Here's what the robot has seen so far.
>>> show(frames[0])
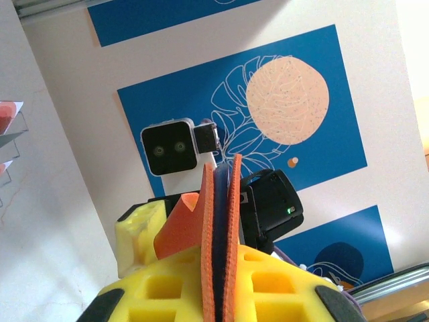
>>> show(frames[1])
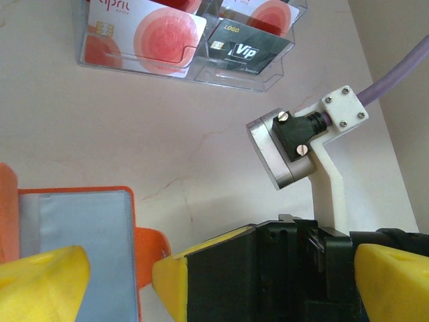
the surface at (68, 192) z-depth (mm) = 172
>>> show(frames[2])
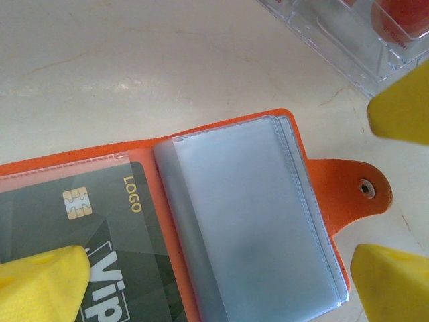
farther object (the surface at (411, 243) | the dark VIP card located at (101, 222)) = surface at (411, 243)
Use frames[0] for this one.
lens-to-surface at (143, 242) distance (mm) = 140
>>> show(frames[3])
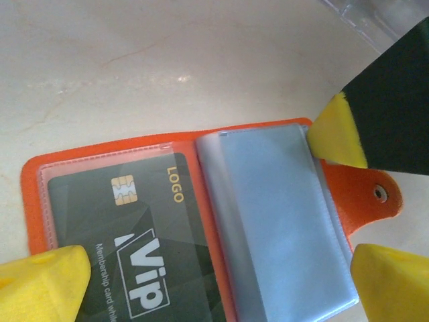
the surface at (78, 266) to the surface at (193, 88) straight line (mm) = 93
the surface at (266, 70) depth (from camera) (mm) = 154
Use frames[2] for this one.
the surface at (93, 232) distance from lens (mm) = 101
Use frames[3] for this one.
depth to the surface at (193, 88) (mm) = 135
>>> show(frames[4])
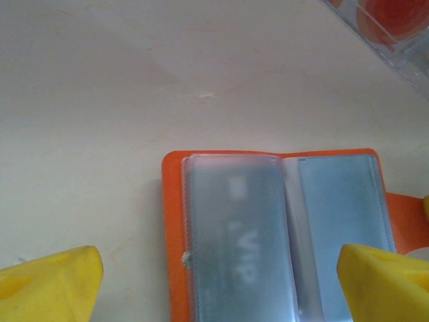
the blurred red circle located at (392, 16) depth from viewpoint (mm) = 193
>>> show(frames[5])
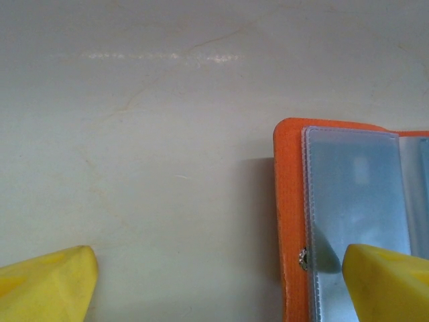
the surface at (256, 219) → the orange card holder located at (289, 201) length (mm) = 27
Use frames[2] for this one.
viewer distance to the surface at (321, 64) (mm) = 198
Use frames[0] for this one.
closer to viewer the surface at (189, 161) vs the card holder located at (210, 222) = card holder located at (210, 222)
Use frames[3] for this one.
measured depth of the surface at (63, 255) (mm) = 82
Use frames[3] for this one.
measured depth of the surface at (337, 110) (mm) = 114
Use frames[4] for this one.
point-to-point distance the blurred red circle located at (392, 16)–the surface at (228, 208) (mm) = 194
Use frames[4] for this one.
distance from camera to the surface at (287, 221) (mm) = 138
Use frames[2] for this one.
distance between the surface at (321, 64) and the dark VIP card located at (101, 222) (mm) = 185
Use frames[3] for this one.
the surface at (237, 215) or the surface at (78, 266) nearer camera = surface at (78, 266)
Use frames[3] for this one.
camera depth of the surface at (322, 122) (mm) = 127
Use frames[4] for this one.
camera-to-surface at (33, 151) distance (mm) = 130
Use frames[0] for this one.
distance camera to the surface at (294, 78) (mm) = 738
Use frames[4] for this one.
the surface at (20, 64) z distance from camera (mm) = 138
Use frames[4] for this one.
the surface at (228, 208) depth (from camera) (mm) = 118
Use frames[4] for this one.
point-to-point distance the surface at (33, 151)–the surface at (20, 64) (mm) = 48
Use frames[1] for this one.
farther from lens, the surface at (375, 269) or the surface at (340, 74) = surface at (340, 74)
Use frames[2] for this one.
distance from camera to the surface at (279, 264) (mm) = 117
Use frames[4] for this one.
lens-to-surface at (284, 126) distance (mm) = 172
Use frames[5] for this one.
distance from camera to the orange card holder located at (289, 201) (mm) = 94
